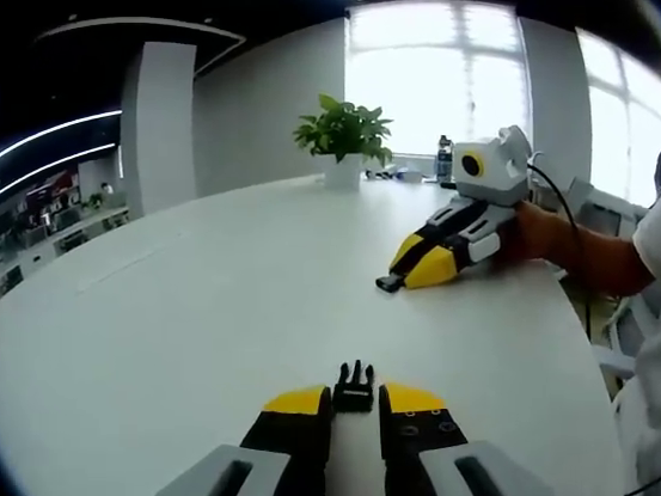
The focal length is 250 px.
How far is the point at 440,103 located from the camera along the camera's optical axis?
1.82 m

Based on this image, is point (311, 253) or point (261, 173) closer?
point (311, 253)

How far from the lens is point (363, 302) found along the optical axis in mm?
210

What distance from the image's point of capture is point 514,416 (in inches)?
3.40

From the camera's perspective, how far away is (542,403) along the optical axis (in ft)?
0.28

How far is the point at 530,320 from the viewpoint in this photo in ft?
0.52

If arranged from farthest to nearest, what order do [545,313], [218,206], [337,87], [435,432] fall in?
[337,87], [218,206], [545,313], [435,432]

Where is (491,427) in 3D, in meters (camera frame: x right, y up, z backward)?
(0.082, -0.091, -0.085)

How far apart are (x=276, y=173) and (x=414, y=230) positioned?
2485 mm

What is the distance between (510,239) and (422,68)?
7.639 ft

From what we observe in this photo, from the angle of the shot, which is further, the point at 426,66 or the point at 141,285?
the point at 426,66

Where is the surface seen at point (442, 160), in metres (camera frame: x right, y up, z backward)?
(0.514, 0.417, -1.051)

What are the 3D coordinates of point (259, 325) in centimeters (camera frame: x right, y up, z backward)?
(-5.6, -6.0, -18.6)

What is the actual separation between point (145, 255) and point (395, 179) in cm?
110.2

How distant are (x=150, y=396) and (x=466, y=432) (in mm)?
188

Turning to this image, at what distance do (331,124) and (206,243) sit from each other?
646 millimetres

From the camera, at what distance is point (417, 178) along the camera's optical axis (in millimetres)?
1121

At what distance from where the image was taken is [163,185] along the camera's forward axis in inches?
77.92

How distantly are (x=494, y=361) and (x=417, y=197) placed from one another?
62.9 centimetres

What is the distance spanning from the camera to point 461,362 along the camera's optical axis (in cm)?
13.4

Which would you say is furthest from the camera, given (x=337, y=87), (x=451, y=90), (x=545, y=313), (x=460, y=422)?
(x=337, y=87)

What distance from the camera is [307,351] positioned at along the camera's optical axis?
0.517ft

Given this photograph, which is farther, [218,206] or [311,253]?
[218,206]
